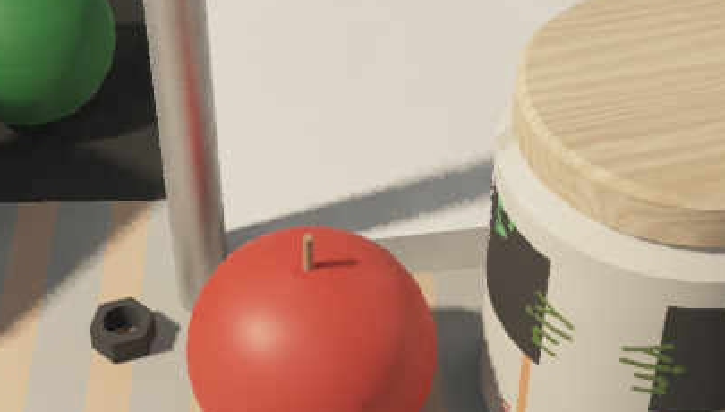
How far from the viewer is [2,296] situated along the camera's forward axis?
0.452 m

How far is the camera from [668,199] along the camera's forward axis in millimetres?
326

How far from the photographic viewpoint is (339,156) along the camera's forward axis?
0.472 meters

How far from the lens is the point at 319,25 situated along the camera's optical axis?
521 mm

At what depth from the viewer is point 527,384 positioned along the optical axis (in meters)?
0.384

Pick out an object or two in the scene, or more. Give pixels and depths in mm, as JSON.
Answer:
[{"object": "nut", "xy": [117, 319], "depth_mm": 440}]

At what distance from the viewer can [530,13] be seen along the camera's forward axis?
52.6 cm

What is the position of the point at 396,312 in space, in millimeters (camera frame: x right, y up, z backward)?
(8, -26, -377)

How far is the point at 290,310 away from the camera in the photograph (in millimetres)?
370

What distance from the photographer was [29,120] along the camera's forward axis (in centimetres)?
48.9
